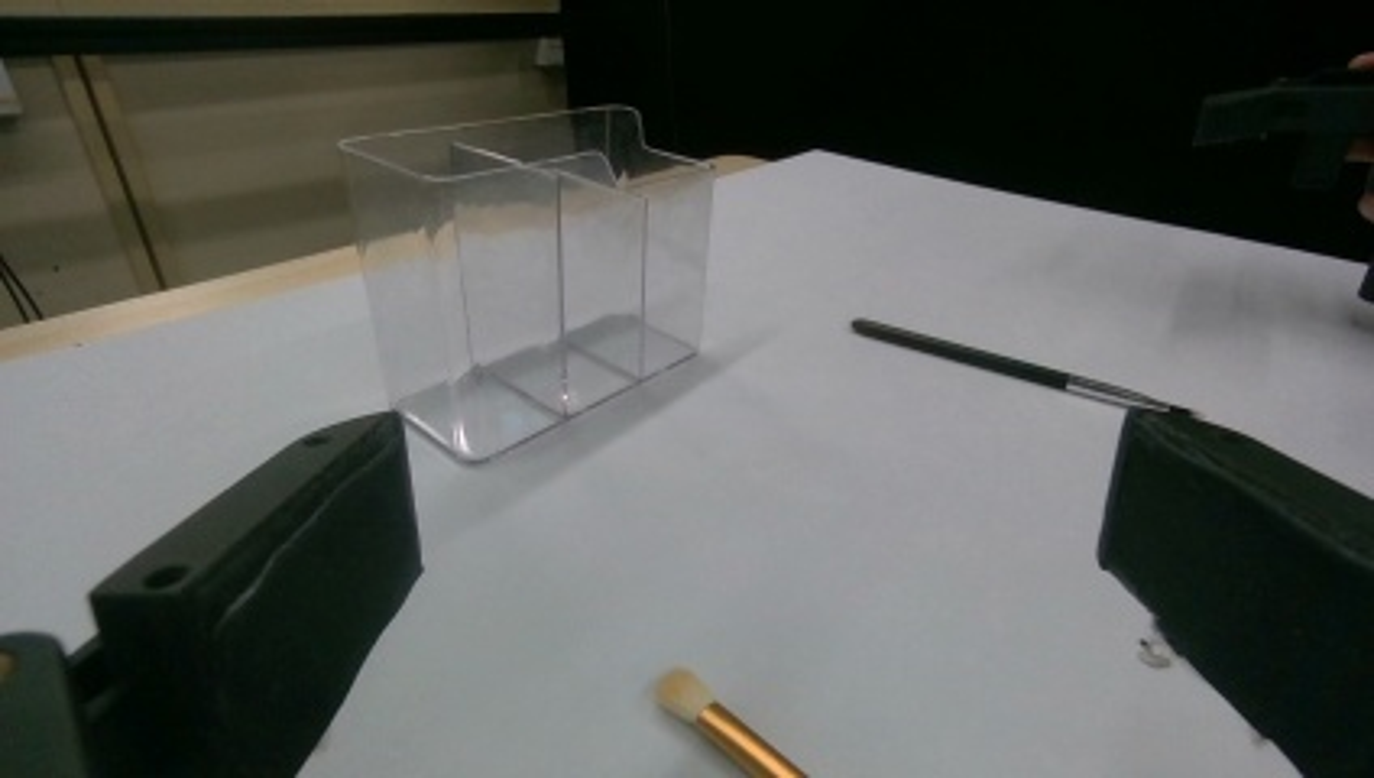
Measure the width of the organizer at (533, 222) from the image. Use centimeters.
About 13.0 centimeters, judging by the image.
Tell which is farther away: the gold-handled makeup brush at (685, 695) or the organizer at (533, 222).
the organizer
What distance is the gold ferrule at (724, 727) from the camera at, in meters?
I'd estimate 0.160 meters.
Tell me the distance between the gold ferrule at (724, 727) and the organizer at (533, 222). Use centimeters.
Just about 15.5 centimeters.
